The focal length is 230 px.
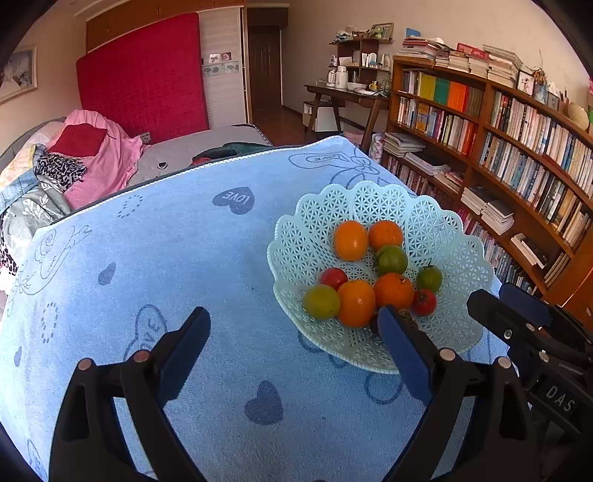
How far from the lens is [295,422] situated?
0.446 ft

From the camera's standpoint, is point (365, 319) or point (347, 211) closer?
point (365, 319)

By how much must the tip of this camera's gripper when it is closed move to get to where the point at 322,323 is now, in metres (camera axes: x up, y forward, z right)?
(-0.025, 0.036, 0.022)

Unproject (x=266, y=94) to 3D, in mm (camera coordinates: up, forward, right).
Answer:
(3424, 4349, -620)

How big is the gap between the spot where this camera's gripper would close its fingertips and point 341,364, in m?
0.09

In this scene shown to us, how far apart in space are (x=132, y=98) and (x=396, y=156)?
3.02 m

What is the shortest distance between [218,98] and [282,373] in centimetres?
334.7

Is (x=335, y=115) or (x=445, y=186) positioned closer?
(x=445, y=186)

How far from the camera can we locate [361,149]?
163.9cm

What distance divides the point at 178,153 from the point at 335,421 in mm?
1785

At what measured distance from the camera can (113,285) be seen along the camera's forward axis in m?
0.21

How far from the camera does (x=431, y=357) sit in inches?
2.56

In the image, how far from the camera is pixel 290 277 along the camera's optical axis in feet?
0.64

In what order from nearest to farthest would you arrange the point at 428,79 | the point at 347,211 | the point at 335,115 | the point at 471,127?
the point at 347,211, the point at 471,127, the point at 428,79, the point at 335,115

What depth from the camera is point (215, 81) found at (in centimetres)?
237.6

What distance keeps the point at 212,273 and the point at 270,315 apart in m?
0.08

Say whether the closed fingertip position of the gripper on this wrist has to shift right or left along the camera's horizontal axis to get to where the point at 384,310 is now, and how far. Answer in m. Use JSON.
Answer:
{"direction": "right", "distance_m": 0.046}

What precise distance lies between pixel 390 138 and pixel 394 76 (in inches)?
20.31

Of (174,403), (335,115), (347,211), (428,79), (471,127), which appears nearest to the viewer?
(174,403)

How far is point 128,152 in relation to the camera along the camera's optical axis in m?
1.40

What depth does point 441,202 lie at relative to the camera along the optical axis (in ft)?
4.25

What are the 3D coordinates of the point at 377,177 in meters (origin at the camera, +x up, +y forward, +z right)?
(0.120, 0.375, 0.149)

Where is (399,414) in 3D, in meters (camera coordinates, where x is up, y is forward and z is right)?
(-0.136, 0.131, 0.085)

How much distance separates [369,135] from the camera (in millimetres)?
1567

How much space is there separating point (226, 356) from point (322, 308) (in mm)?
94

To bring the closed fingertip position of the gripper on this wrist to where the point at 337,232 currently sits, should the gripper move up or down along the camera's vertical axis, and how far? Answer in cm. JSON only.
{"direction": "up", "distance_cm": 4.8}
